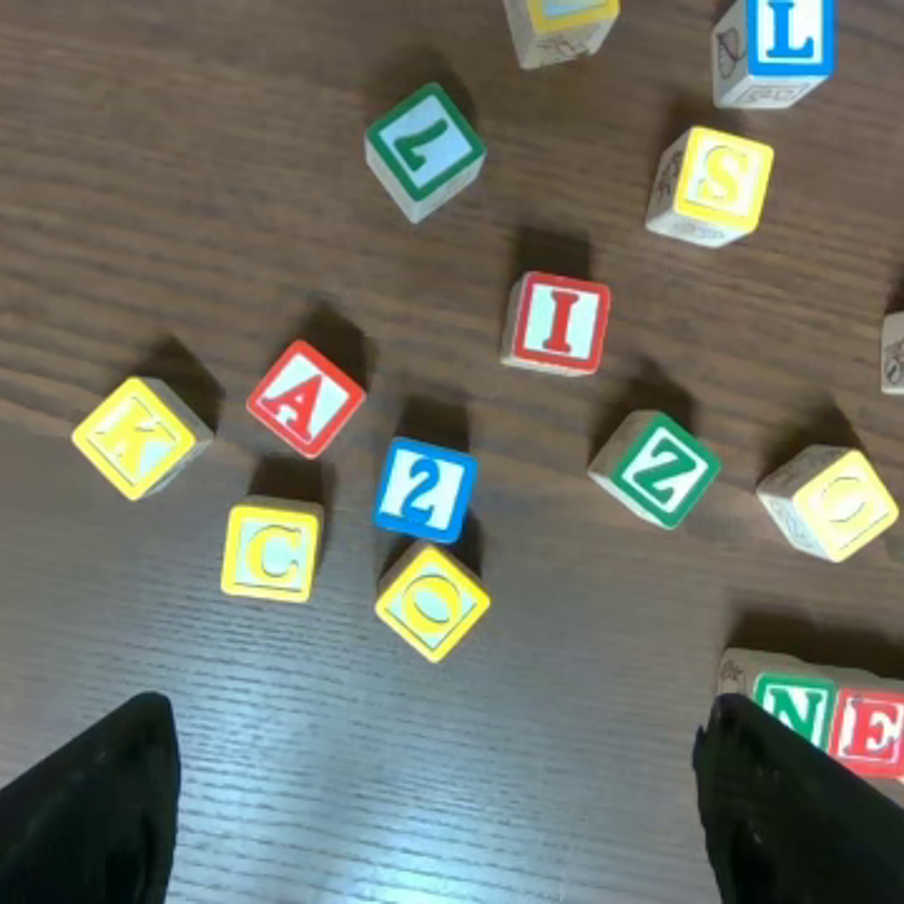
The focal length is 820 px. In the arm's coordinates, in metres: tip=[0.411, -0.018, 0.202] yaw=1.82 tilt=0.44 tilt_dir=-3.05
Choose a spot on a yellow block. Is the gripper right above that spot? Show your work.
Yellow block: pixel (435, 598)
Spot straight below the gripper: (385, 531)
Offset right in the image ≈ 0.016 m
Offset up in the image ≈ -0.019 m
Image right, in the arm's axes = (cos(yaw), sin(yaw)) = (cos(1.82), sin(1.82)) = (-0.247, 0.969)
Image up, in the arm's axes = (-sin(yaw), cos(yaw)) = (-0.969, -0.247)
Move = offset right × image right + offset up × image up = 0.016 × (-0.247, 0.969) + (-0.019) × (-0.969, -0.247) = (0.014, 0.020) m
Goal = tip + move = (0.411, -0.018) + (0.014, 0.020) = (0.425, 0.002) m
Length of the move = √(0.014² + 0.020²) = 0.024 m
Lined up (within 0.02 m)? 0.024 ≥ 0.02, so no
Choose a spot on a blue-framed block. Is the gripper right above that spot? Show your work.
Blue-framed block: pixel (408, 523)
Spot straight below the gripper: (385, 531)
Offset right in the image ≈ 0.007 m
Offset up in the image ≈ 0.007 m
Image right, in the arm's axes = (cos(yaw), sin(yaw)) = (cos(1.82), sin(1.82)) = (-0.247, 0.969)
Image up, in the arm's axes = (-sin(yaw), cos(yaw)) = (-0.969, -0.247)
Move = offset right × image right + offset up × image up = 0.007 × (-0.247, 0.969) + 0.007 × (-0.969, -0.247) = (-0.009, 0.005) m
Goal = tip + move = (0.411, -0.018) + (-0.009, 0.005) = (0.402, -0.013) m
Length of the move = √((-0.009)² + 0.005²) = 0.010 m
Lined up (within 0.02 m)? 0.010 < 0.02, so yes
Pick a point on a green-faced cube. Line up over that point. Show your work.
Green-faced cube: pixel (423, 146)
Spot straight below the gripper: (385, 531)
Offset right in the image ≈ 0.010 m
Offset up in the image ≈ 0.131 m
Image right, in the arm's axes = (cos(yaw), sin(yaw)) = (cos(1.82), sin(1.82)) = (-0.247, 0.969)
Image up, in the arm's axes = (-sin(yaw), cos(yaw)) = (-0.969, -0.247)
Move = offset right × image right + offset up × image up = 0.010 × (-0.247, 0.969) + 0.131 × (-0.969, -0.247) = (-0.129, -0.023) m
Goal = tip + move = (0.411, -0.018) + (-0.129, -0.023) = (0.282, -0.041) m
Length of the move = √((-0.129)² + (-0.023)²) = 0.131 m
Lined up to begin with (within 0.02 m)? 0.131 ≥ 0.02, so no
